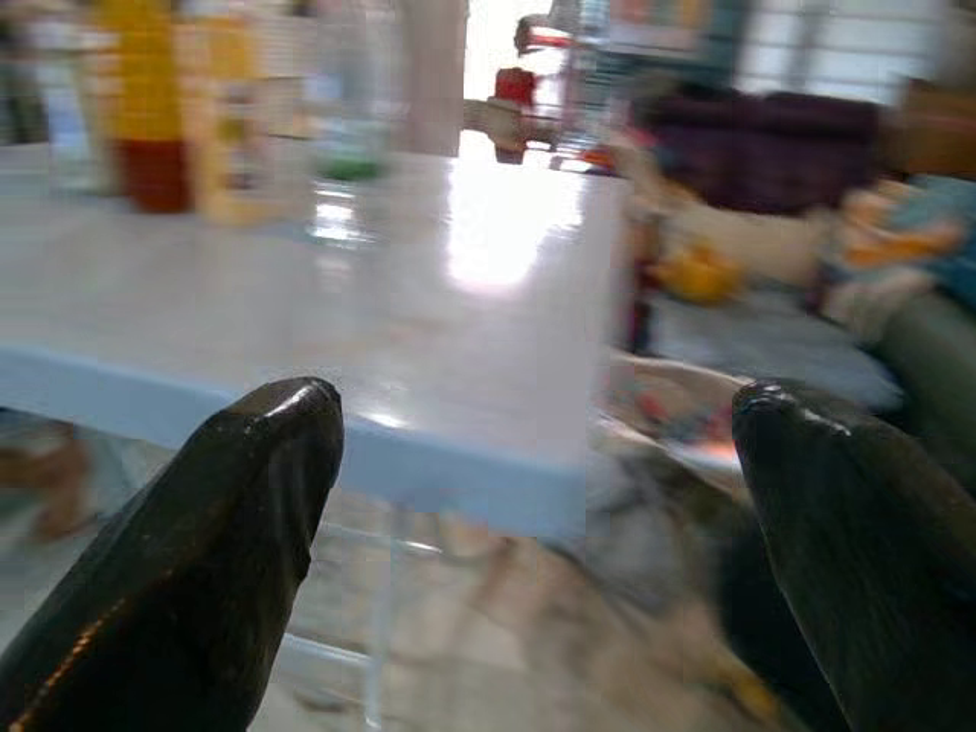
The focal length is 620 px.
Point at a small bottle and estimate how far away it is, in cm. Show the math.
Location: (354, 83)
Edges: (311, 124), (395, 124)
Span in the image = 395 - 311 = 84 px
Real span ≈ 6.2 cm
Distance from the camera = focal length * real span / span in the image = 620 * 6.2 / 84 = 45.8 cm
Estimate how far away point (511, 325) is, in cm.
38.3
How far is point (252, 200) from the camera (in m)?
0.519
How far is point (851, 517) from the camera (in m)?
0.071
